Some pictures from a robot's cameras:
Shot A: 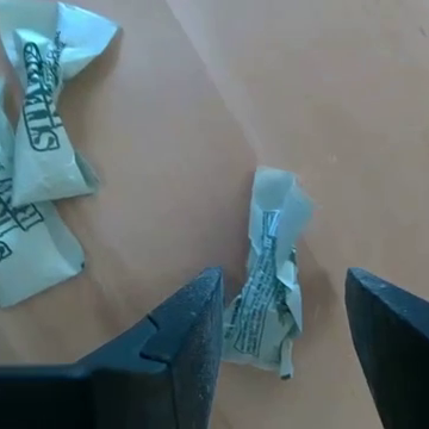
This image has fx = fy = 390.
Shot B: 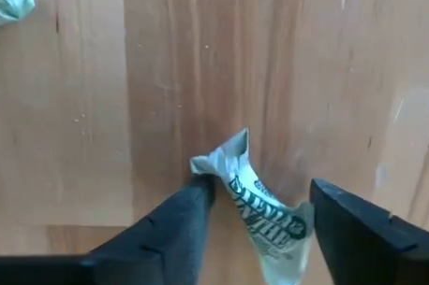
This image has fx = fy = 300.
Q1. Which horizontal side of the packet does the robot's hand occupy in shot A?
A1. Right.

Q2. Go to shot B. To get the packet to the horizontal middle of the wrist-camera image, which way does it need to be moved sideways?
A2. Left.

